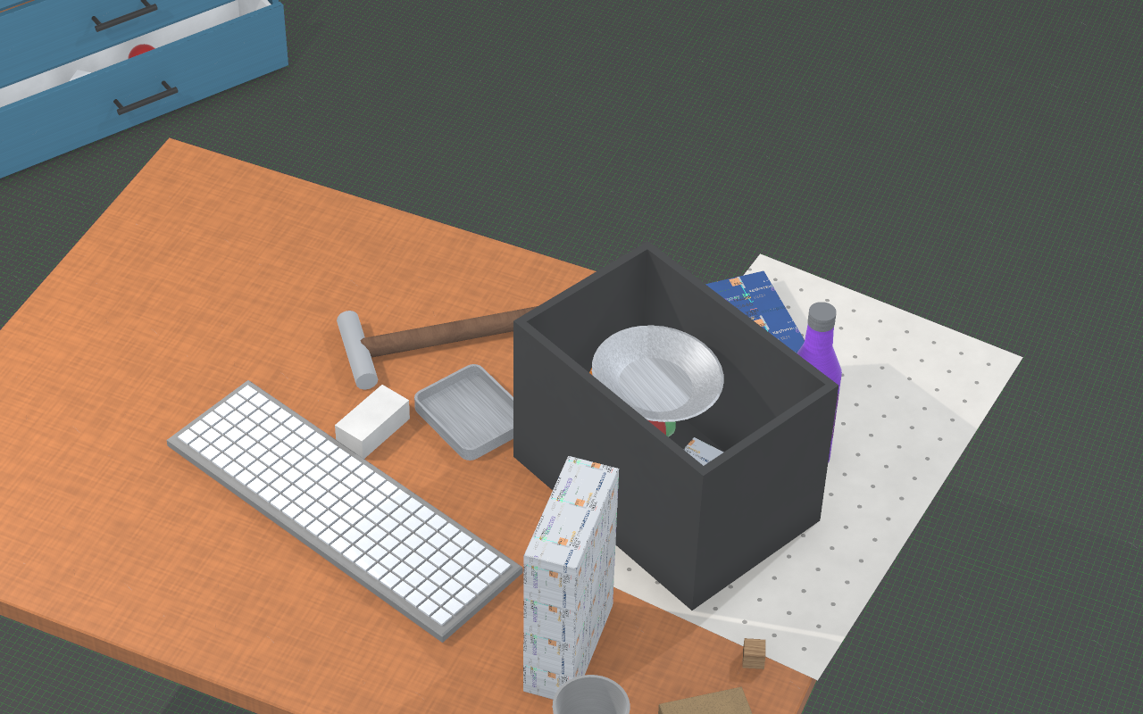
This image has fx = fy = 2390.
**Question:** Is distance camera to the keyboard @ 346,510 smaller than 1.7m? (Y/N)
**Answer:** N.

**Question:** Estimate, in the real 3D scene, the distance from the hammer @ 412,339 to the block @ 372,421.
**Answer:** 0.15m.

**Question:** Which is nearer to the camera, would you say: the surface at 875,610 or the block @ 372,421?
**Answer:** The block @ 372,421.

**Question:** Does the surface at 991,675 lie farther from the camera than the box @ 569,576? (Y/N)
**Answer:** Y.

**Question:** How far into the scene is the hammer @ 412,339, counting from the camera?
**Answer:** 2.87m.

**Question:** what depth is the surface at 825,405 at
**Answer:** 2.55m.

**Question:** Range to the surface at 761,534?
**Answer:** 2.62m.

